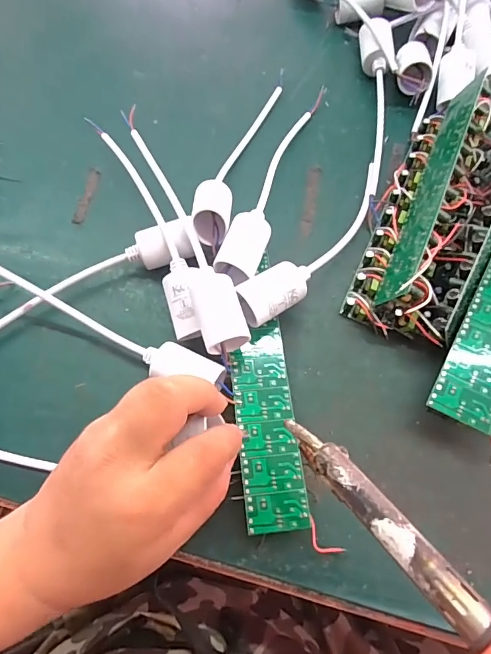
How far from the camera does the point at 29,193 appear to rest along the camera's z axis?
0.353 m

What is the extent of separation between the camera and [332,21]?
436 millimetres

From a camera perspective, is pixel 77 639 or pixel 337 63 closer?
pixel 77 639

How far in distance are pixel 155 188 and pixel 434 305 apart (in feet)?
0.692

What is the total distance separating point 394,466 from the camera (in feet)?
0.893

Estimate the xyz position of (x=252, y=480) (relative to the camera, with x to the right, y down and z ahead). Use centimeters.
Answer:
(0.4, 8.9, 25.0)

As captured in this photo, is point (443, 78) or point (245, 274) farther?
point (443, 78)

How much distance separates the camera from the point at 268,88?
396mm

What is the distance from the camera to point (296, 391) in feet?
0.938

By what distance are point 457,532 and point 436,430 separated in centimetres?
6.0

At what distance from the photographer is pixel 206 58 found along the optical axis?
43.2 cm

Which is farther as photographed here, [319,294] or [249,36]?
[249,36]

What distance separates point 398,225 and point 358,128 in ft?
0.371

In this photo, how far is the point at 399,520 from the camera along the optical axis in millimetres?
162

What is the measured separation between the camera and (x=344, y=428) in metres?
0.281

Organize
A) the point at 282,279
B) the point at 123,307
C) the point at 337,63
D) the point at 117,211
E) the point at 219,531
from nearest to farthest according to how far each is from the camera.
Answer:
the point at 219,531 → the point at 282,279 → the point at 123,307 → the point at 117,211 → the point at 337,63

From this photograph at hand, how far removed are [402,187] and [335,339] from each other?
5.54 inches

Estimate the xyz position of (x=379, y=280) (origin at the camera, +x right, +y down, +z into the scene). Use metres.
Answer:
(0.095, -0.033, 0.306)

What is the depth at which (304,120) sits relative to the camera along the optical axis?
378mm

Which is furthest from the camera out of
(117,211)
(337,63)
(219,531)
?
(337,63)

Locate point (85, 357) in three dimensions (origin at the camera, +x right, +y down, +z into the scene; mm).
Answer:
(-111, 21, 299)

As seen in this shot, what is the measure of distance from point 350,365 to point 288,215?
0.133 metres

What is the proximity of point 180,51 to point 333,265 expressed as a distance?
0.960 ft
